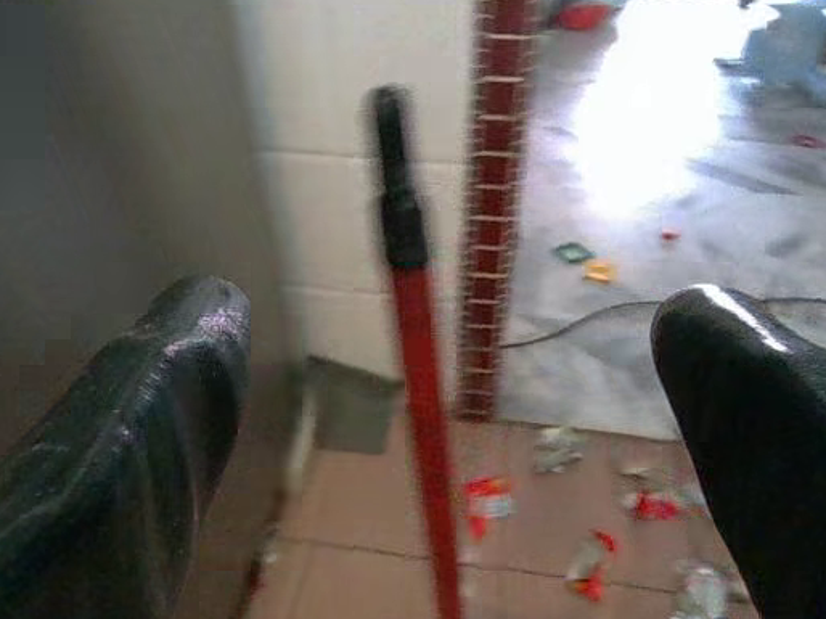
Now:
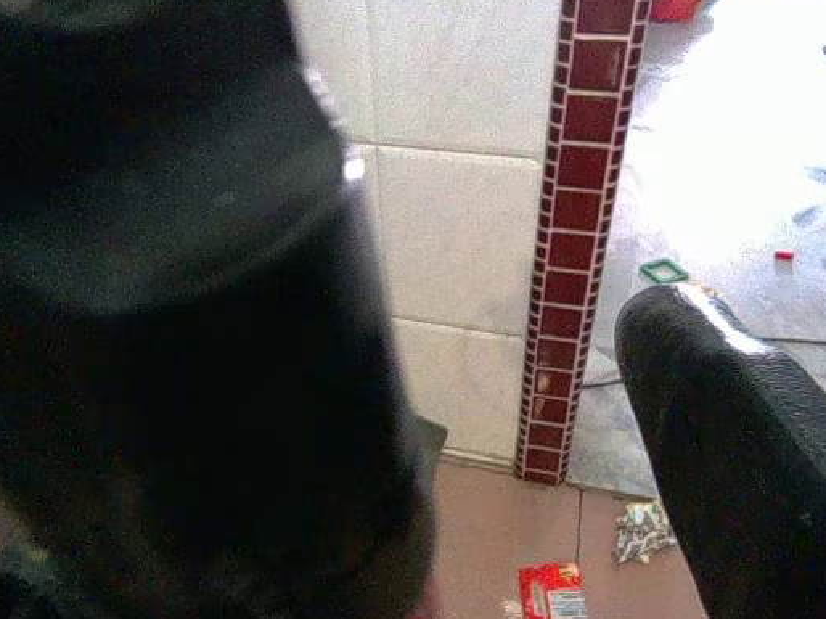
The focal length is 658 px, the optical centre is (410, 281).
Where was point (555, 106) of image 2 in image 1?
[474, 127]
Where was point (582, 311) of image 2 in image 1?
[496, 278]
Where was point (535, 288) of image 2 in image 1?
[463, 263]
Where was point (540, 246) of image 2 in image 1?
[465, 230]
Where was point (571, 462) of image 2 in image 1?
[497, 401]
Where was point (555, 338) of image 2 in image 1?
[477, 301]
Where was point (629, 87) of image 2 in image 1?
[523, 113]
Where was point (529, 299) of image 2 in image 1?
[460, 272]
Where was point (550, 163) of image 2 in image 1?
[471, 168]
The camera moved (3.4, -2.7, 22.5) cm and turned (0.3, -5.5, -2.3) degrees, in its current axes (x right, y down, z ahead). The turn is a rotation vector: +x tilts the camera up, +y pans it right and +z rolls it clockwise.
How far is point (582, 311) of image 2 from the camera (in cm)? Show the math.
Match in image 1: (496, 278)
Lens distortion: small
Without the rotation = (496, 278) rotated by (-0.3, 5.5, 2.3) degrees = (561, 286)
Shift in y = 286 - 311 = -25 px
Pixels from centre = 286 - 281 = 5 px
Depth = (focal length · move down - pixels from centre · move ahead) / shift = (658 · (-2.7) - 5 · 22.5) / (-25) = (-1776.6 - 112.5) / (-25) = -1889.1 / (-25) = 75.6 cm
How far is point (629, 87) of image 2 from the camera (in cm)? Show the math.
Match in image 1: (523, 113)
Lens distortion: small
Without the rotation = (523, 113) rotated by (-0.3, 5.5, 2.3) degrees = (596, 119)
Shift in x = 596 - 629 = -33 px
Pixels from centre = 596 - 410 = 186 px
Depth = (focal length · move right - pixels from centre · move ahead) / shift = (658 · 3.4 - 186 · 22.5) / (-33) = (2237.2 - 4185) / (-33) = -1947.8 / (-33) = 59.0 cm
